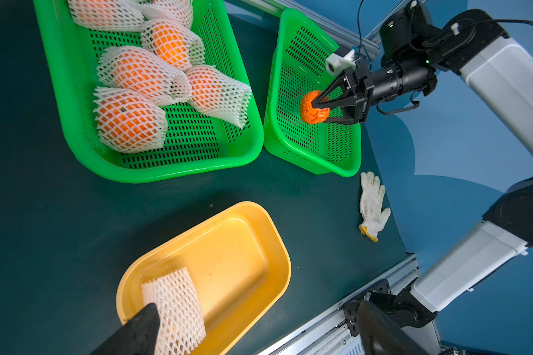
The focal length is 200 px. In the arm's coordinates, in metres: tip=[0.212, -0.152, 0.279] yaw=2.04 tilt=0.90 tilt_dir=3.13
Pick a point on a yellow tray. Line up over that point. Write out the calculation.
Yellow tray: at (231, 252)
Where the gripper would land: (177, 270)
Offset right in the image: about 0.095 m
Offset up in the image: about 0.024 m
Image right, in the arm's axes = (cos(yaw), sin(yaw)) = (cos(2.04), sin(2.04)) = (-0.452, 0.892)
Image up, in the arm's axes = (-sin(yaw), cos(yaw)) = (-0.892, -0.452)
Move = offset right * image right + offset up * image up = 0.095 * (-0.452, 0.892) + 0.024 * (-0.892, -0.452) = (-0.064, 0.074) m
Target = tip + move = (0.212, -0.152) + (-0.064, 0.074) = (0.148, -0.078) m
Length of the move = sqrt((-0.064)^2 + 0.074^2) = 0.098 m
Already lined up (within 0.02 m)? 0.098 >= 0.02, so no
